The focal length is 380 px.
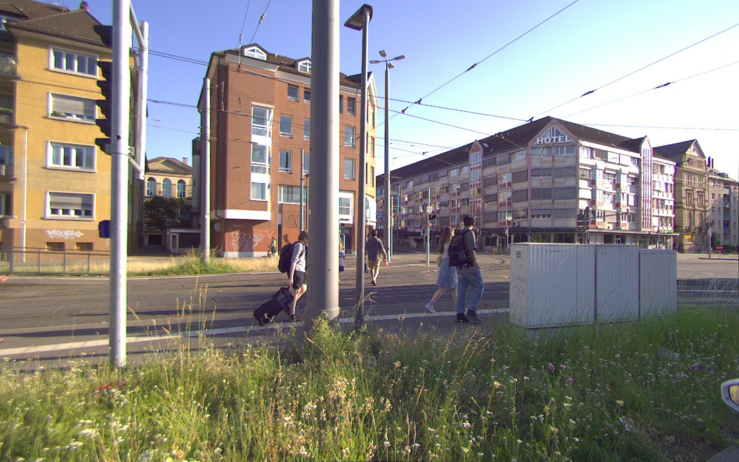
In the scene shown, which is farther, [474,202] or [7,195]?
[474,202]

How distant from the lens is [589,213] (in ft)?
172

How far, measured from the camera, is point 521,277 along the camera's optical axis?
5024mm

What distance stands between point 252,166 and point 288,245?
29705 mm

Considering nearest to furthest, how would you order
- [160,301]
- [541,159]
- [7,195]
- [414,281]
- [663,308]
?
[663,308] < [160,301] < [414,281] < [7,195] < [541,159]

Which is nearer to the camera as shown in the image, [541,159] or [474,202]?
[541,159]

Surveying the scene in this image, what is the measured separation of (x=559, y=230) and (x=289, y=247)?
6614cm

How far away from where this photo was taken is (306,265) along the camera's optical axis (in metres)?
4.43

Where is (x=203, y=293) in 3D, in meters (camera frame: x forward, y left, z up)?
(9.54, 4.26, -1.45)

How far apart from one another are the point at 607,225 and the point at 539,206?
12531 mm

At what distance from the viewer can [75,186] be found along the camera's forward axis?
26880 millimetres

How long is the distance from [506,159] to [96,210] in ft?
182

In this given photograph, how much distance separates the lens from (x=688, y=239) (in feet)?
246

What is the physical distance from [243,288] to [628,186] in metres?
72.3

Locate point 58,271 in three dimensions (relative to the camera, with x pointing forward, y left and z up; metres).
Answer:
(13.71, 11.35, -1.31)

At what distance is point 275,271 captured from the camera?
6412 mm

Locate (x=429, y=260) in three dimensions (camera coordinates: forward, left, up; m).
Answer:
(7.65, -1.16, -0.52)

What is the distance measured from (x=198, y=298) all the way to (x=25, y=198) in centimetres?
2593

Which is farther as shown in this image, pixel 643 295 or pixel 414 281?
pixel 414 281

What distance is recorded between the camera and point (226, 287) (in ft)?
35.5

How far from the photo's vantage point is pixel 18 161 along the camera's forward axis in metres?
25.4

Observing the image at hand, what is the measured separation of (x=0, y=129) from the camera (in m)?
25.9

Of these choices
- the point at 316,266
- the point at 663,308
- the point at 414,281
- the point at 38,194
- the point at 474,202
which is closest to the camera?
the point at 316,266
